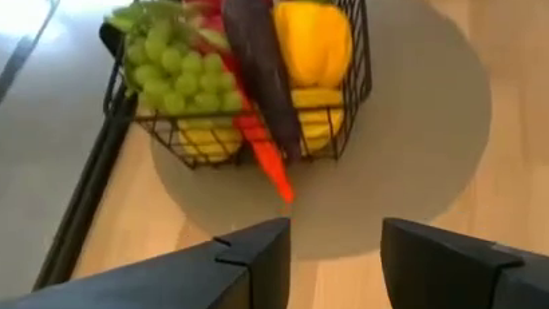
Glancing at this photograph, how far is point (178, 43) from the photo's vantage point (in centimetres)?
38.5

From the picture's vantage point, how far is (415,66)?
1.633ft

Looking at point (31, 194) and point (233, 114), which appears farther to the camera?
point (31, 194)

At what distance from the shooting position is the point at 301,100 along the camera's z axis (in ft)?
1.335

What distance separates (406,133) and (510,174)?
0.360 feet

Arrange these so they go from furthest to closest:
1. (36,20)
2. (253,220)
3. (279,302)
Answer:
(36,20), (253,220), (279,302)

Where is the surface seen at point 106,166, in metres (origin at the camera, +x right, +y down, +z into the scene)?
(-0.188, 0.014, 0.499)

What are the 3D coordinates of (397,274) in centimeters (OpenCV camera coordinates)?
(2.7, 2.7, 9.3)

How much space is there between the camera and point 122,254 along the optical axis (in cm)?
44.3

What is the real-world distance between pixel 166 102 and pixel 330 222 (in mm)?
186

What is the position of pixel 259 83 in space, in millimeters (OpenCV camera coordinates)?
(-13, -64, 398)

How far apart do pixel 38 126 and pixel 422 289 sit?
6.121ft

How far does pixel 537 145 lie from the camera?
1.380ft

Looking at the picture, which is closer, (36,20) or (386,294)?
(386,294)

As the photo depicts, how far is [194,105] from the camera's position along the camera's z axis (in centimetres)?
37.0

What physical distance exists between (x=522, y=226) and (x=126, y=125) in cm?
44.4

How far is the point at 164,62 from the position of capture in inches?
14.49

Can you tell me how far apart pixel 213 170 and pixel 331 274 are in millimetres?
171

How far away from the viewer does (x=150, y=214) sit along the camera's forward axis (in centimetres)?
46.3

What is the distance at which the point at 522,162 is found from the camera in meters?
0.413

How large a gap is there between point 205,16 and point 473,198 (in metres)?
0.317

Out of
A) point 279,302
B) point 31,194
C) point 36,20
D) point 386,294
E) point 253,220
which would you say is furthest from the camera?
point 36,20

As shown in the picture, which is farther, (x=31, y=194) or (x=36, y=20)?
(x=36, y=20)
